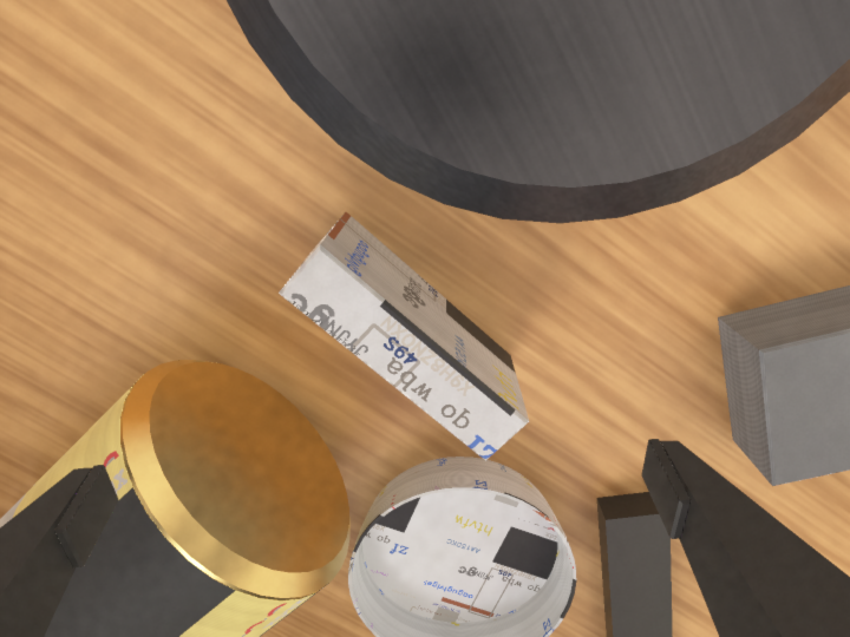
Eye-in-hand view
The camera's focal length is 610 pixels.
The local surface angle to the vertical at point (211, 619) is 69°.
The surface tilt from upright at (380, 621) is 6°.
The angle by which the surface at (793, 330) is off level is 90°.
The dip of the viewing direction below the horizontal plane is 70°.
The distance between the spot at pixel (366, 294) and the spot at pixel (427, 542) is 111 mm.
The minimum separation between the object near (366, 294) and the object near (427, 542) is 24 mm.
